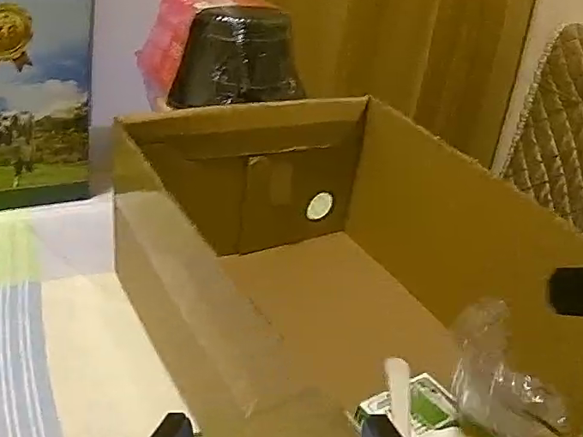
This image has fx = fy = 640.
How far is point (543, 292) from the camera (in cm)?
38.2
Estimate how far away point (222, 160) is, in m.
0.465
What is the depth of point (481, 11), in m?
0.861
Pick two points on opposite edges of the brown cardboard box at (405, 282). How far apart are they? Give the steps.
Real size: about 24.7 cm
Edges: (185, 398), (545, 209)
Apparent size = sqrt((545 - 185)^2 + (398 - 209)^2) = 407 px
